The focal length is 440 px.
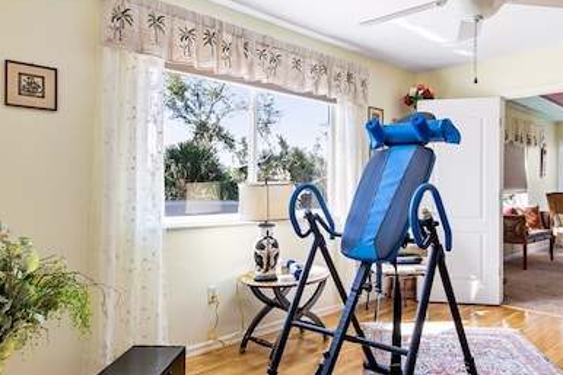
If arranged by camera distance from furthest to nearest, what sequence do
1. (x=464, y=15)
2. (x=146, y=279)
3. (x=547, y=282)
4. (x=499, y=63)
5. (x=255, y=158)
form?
(x=547, y=282), (x=499, y=63), (x=255, y=158), (x=146, y=279), (x=464, y=15)

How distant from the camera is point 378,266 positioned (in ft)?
8.03

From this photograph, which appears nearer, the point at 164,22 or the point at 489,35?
the point at 164,22

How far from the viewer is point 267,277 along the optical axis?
3.09 metres

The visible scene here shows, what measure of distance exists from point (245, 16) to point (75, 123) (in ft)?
4.92

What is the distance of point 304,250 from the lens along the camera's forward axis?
12.8 ft

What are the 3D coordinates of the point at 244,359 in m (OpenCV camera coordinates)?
(-0.25, 1.19, 3.04)

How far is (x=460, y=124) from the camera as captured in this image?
172 inches

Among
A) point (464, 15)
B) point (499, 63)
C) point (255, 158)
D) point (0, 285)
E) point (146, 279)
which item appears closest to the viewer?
point (0, 285)

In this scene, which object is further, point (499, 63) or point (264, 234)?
point (499, 63)

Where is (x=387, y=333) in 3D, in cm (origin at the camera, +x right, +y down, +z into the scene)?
(85, 117, 344)

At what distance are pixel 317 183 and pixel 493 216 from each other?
1791 millimetres

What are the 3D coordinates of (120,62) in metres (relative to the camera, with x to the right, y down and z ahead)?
(-0.95, -0.75, 2.81)

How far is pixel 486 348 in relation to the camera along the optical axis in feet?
10.1

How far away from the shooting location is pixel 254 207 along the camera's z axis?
3.09m

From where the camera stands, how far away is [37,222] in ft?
8.35

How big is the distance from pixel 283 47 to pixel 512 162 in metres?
4.97

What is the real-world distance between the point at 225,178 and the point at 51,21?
4.85ft

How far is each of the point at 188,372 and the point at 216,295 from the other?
0.59 metres

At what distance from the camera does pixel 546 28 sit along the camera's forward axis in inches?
139

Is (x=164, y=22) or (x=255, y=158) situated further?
(x=255, y=158)

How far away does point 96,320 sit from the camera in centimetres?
269

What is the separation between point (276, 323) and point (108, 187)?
174 cm
